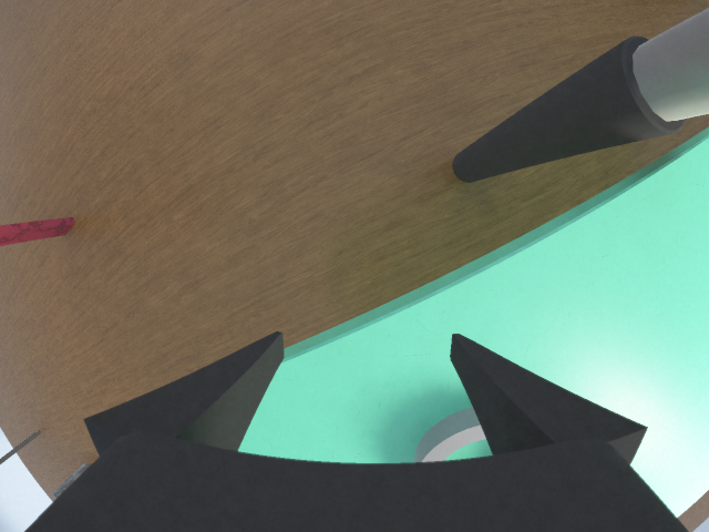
From this vantage point, how far off is the spot at (x=540, y=38)?
a: 6.9 inches
b: 13.8 inches
c: 3.5 inches
d: 27.3 inches
d
What's the depth of the spot at (x=92, y=47) in this frame?
a: 267.0 inches
b: 64.2 inches
c: 131.0 inches
d: 31.5 inches
d
How far does the spot at (x=540, y=38) sit from the spot at (x=213, y=146)?
a: 23.0 inches
b: 42.7 inches
c: 79.2 inches
b
Depth reading at the spot at (x=58, y=176)?
a: 36.1 inches
b: 72.4 inches
c: 18.0 inches
d: 8.9 inches
a
depth check: the spot at (x=431, y=369) vs the spot at (x=100, y=407), which is farther
a: the spot at (x=431, y=369)
b: the spot at (x=100, y=407)
b
